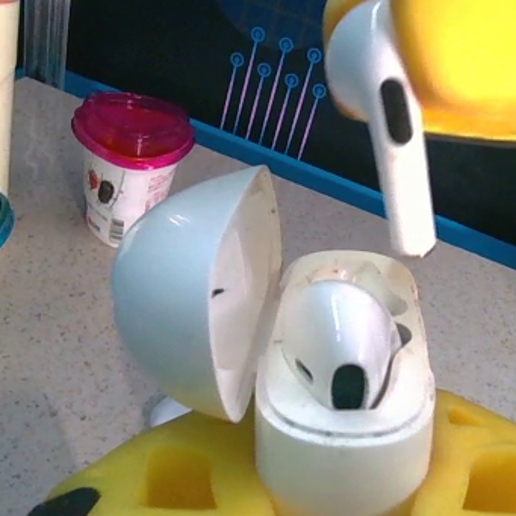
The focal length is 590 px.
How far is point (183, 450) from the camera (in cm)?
6.8
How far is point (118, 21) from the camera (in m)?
0.744
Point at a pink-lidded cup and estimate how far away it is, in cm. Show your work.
Location: (127, 162)
Endpoints: (84, 173), (183, 158)
Size in pixels = √((183 - 84)² + (173 - 158)²) = 100 px
Actual size ≈ 7.9 cm
Depth = focal length · actual size / size in pixels = 590 · 7.9 / 100 = 46.6 cm
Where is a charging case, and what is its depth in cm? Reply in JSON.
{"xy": [344, 457], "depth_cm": 5.7}
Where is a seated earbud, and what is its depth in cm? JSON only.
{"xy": [344, 359], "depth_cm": 6.3}
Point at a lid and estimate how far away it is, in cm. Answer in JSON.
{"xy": [192, 306], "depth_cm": 6.3}
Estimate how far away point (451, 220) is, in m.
0.748
